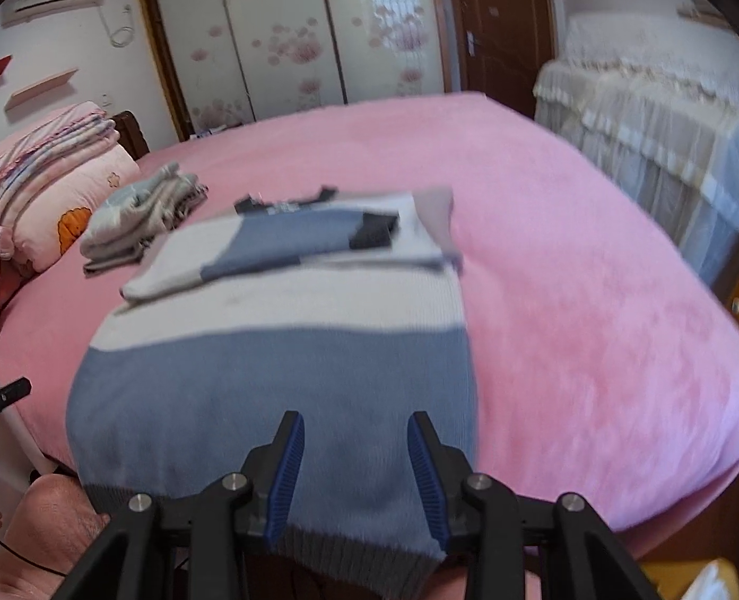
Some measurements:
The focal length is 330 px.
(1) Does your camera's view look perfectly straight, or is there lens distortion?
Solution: Wide-angle lens distortion
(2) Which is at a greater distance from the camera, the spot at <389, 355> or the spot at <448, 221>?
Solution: I think the spot at <448, 221>.
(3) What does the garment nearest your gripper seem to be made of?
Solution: Ribbed knit fabric
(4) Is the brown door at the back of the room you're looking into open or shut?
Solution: Shut
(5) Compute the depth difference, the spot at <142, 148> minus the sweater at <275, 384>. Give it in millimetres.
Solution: The spot at <142, 148> is 1336 millimetres farther back.
